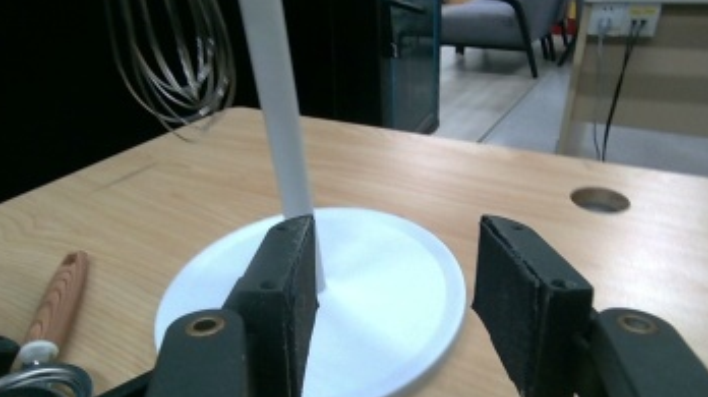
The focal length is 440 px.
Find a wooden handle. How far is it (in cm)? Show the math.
Location: (62, 298)
Opposite edges: (46, 295), (76, 308)
Span in the image = sqrt((76 - 46)^2 + (308 - 295)^2) = 33 px
Physical span: about 2.1 cm
Distance = focal length * physical span / span in the image = 440 * 2.1 / 33 = 28.0 cm
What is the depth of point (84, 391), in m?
0.241
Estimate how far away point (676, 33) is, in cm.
118.6
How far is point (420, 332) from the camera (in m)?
0.266
